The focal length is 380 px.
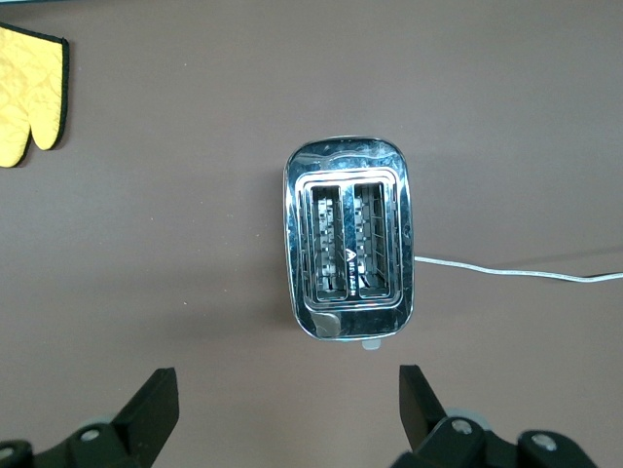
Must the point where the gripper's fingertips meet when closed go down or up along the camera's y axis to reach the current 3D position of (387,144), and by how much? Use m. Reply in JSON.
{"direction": "up", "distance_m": 0.169}

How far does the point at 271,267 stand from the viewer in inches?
25.23

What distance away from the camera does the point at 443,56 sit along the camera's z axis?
2.012ft

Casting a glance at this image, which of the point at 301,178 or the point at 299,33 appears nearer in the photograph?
the point at 301,178

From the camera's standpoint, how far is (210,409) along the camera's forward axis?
66.1cm

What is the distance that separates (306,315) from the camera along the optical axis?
1.518 feet

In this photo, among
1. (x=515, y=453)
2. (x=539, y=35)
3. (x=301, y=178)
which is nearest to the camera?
(x=515, y=453)

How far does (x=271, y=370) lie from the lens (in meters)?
0.65

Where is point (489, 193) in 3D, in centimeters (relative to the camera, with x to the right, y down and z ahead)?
(29.3, -7.0, 62.8)

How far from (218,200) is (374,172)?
0.30 meters

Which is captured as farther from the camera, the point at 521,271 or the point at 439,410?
the point at 521,271

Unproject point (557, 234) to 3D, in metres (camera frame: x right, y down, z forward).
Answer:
(0.411, -0.002, 0.631)

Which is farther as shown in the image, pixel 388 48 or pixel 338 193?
pixel 388 48

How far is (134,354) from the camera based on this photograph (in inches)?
25.78

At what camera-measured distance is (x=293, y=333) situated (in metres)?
0.65

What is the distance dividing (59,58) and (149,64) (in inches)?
5.47

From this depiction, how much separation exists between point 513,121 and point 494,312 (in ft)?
1.06

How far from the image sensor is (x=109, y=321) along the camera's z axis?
651mm

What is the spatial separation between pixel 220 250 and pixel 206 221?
2.08 inches

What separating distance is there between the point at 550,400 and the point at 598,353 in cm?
11.5

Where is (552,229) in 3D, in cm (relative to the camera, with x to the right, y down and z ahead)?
(40.3, -1.0, 63.1)

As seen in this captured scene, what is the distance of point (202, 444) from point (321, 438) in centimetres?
21.2

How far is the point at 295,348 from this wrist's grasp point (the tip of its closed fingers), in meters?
0.51

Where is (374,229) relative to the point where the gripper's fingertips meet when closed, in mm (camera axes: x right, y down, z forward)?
(87, -67, 312)

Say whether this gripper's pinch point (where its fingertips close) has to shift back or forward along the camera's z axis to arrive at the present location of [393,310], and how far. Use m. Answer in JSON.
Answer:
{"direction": "forward", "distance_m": 0.294}

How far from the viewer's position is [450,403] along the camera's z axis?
2.153 ft

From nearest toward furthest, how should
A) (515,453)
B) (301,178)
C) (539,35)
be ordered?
(515,453) → (301,178) → (539,35)
